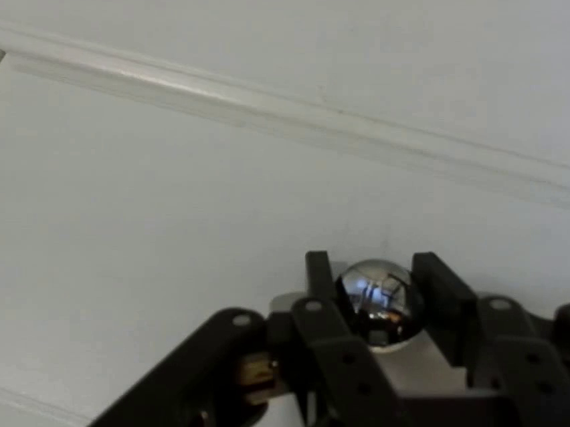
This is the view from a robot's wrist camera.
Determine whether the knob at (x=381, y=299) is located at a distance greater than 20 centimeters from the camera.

no

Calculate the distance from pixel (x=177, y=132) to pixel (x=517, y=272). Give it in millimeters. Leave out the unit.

152

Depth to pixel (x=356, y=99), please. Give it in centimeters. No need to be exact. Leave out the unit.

22

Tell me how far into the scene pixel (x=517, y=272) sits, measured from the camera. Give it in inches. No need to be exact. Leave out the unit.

8

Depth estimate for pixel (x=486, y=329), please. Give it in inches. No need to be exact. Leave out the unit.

4

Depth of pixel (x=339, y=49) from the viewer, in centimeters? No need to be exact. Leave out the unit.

23

